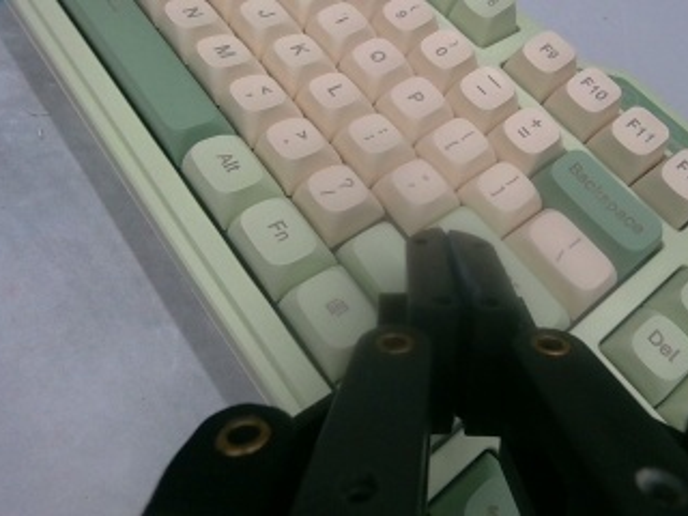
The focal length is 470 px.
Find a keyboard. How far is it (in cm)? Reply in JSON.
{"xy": [317, 127], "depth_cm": 13.2}
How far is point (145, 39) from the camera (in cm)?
13.2
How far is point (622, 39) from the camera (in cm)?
22.8
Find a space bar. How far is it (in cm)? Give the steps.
Location: (173, 104)
Endpoints: (120, 85), (171, 49)
Size in pixels = √((171 - 120)² + (85 - 49)²) = 62 px
True size ≈ 1.7 cm
Distance = focal length × true size / size in pixels = 470 × 1.7 / 62 = 12.9 cm
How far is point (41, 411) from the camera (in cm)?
10.8
